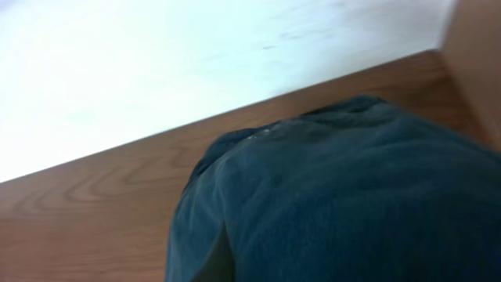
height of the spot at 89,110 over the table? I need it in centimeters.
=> Its height is 15 cm.
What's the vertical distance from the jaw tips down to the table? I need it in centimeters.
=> The drop is 34 cm.
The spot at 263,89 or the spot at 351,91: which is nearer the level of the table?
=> It's the spot at 351,91.
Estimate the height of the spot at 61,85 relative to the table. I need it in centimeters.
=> It's 22 cm up.
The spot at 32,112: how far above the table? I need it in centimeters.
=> It's 19 cm up.
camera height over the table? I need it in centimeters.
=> It's 43 cm up.
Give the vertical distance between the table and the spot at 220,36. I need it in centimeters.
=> Its height is 19 cm.
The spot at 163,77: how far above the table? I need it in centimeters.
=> It's 15 cm up.
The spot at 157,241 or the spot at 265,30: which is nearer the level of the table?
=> The spot at 157,241 is lower.
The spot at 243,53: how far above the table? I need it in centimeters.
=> Its height is 14 cm.
